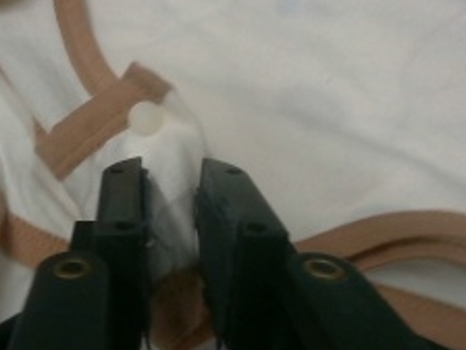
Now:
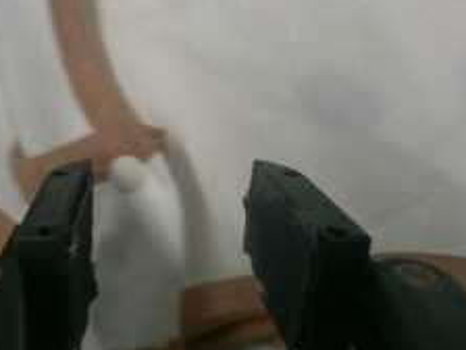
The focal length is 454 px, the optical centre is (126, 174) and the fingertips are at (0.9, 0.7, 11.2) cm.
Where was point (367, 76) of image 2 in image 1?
[329, 85]
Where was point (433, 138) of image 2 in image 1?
[390, 128]
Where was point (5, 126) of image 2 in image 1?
[24, 144]
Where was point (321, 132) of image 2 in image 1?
[303, 128]
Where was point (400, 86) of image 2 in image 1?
[357, 91]
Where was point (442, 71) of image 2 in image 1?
[385, 78]
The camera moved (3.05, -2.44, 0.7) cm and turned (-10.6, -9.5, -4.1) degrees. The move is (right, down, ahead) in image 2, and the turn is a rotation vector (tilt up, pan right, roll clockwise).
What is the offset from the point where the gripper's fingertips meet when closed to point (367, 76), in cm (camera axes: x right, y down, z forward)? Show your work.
Match in image 1: (329, 85)
Lens distortion: small
With the camera's turn undone = (329, 85) rotated by (10.6, 9.5, 4.1) degrees = (453, 0)
Disparity in x = 453 − 367 = 86 px
Pixels from centre = 453 − 126 = 327 px
Depth = (focal length × move right − pixels from centre × move ahead) / disparity = (454 × 3.05 − 327 × 0.7) / 86 = (1384.7 − 228.9) / 86 = 1155.8 / 86 = 13.4 cm
Right of the camera = (x − centre x) × depth / focal length = (367 − 126) × 13.4 / 454 = 7.1 cm
Down from the camera = (y − centre y) × depth / focal length = (76 − 174) × 13.4 / 454 = -2.9 cm
Offset = (right, down, depth) − fingertips = (7.1, -2.9, 13.4) − (0.9, 0.7, 11.2) = (6.2, -3.6, 2.2) cm
Is that point where the fingertips would close? no
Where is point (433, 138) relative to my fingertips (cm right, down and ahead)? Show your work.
Match in image 1: (390, 128)
Lens distortion: small
With the camera's turn undone = (390, 128) rotated by (10.6, 9.5, 4.1) degrees = (522, 54)
Disparity in x = 522 − 433 = 89 px
Pixels from centre = 522 − 126 = 396 px
Depth = (focal length × move right − pixels from centre × move ahead) / disparity = (454 × 3.05 − 396 × 0.7) / 89 = (1384.7 − 277.2) / 89 = 1107.5 / 89 = 12.4 cm
Right of the camera = (x − centre x) × depth / focal length = (433 − 126) × 12.4 / 454 = 8.4 cm
Down from the camera = (y − centre y) × depth / focal length = (138 − 174) × 12.4 / 454 = -1.0 cm
Offset = (right, down, depth) − fingertips = (8.4, -1.0, 12.4) − (0.9, 0.7, 11.2) = (7.5, -1.7, 1.2) cm
Is that point where the fingertips would close? no
